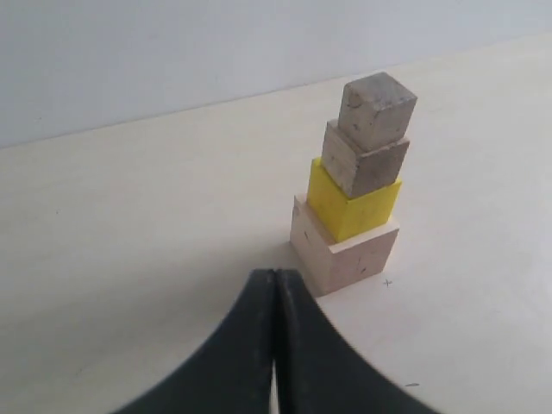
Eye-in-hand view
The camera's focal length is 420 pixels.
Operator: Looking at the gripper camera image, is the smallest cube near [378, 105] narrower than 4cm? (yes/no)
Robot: No.
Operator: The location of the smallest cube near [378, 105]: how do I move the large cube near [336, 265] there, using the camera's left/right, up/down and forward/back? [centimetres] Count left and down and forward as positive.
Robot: (-1.3, -13.5, -11.2)
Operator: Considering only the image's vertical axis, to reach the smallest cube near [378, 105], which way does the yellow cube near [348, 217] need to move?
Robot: up
